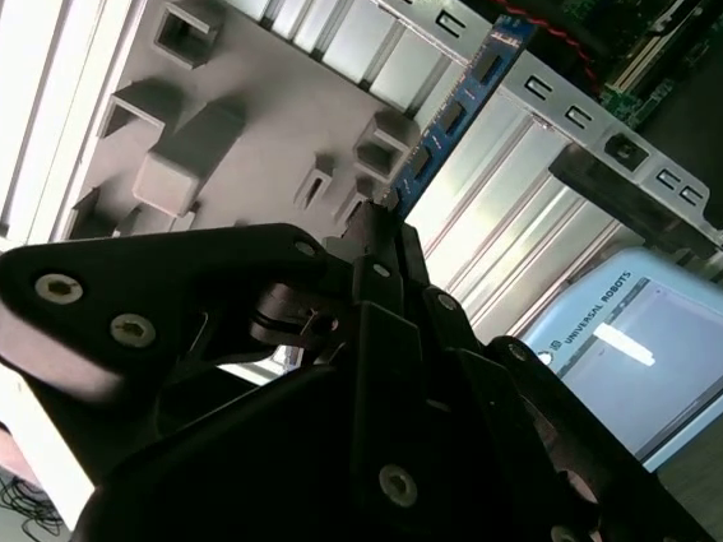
the point at x=416, y=139 to the point at x=495, y=152 dist (mm): 68
range delta the point at x=87, y=157 minus the point at x=358, y=290 (mm): 276
the point at x=219, y=258 depth value (mm): 95
the point at x=642, y=162 distance to camera (mm): 222
nearer to lens (the point at x=91, y=274 / the point at x=416, y=139): point at x=91, y=274
distance camera to the point at x=495, y=152 (mm): 393
